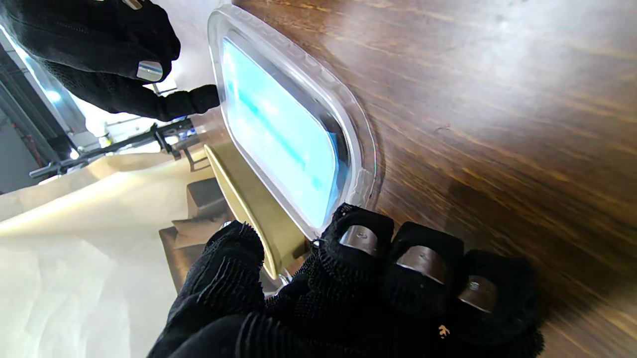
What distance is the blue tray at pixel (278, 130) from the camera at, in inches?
The estimated depth of the blue tray at pixel (278, 130) from the camera is 7.9 in.

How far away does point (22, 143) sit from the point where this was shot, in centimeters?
Point (22, 143) lies at roughly 363.6 cm from the camera.

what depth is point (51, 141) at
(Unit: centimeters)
In camera coordinates, point (51, 141) has a depth of 376.1 cm.

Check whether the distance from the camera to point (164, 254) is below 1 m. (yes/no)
yes

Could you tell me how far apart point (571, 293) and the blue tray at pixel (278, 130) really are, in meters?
The blue tray at pixel (278, 130) lies at a distance from point (571, 293) of about 0.176 m.

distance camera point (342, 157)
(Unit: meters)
The distance from the camera to point (342, 157) is 0.156 m.

